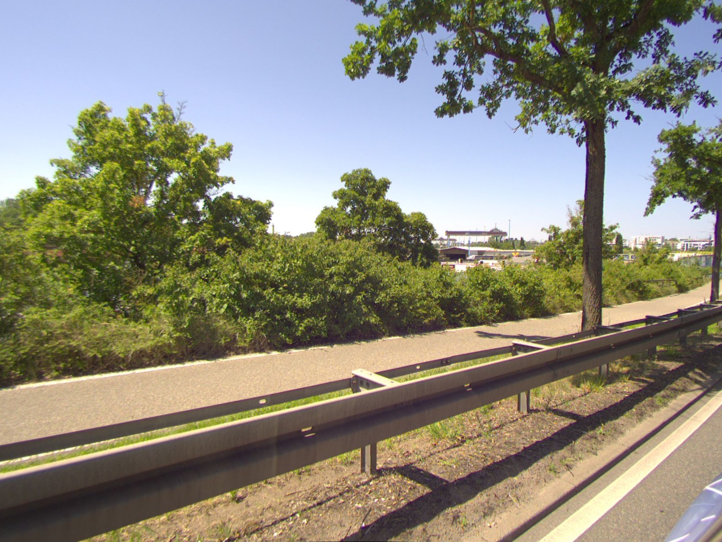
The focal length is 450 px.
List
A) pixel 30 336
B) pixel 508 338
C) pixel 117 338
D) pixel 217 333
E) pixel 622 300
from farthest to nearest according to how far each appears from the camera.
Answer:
1. pixel 622 300
2. pixel 508 338
3. pixel 217 333
4. pixel 117 338
5. pixel 30 336

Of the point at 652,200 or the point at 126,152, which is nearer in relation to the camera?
the point at 126,152

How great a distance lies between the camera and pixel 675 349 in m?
7.08

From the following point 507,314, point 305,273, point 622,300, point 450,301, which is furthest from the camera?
point 622,300

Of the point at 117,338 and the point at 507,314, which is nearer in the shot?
the point at 117,338

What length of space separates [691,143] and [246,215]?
1459cm

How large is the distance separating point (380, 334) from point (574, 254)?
20.6 metres

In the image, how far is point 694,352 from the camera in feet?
23.5

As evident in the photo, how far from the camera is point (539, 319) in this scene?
11080 mm

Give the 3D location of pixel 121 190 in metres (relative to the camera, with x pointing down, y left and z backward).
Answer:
(-1.45, 4.51, -8.41)

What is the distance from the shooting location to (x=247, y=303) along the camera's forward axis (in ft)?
21.4

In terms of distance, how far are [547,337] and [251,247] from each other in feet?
18.6

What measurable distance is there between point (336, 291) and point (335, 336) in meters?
0.71

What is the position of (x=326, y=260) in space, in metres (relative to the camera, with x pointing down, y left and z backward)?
(-0.17, 0.60, -7.70)

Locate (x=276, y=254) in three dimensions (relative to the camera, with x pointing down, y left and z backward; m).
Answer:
(-0.26, 1.38, -7.29)

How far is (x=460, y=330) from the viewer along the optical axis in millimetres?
8764

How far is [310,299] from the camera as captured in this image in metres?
7.17

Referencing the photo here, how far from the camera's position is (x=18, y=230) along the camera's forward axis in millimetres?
5776

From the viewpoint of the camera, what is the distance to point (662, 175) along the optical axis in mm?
15340

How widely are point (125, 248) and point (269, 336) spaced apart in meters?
4.19

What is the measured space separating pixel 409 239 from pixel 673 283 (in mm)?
16918

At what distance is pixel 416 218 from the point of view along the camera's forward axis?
55.8 ft

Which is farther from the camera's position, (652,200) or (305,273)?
(652,200)
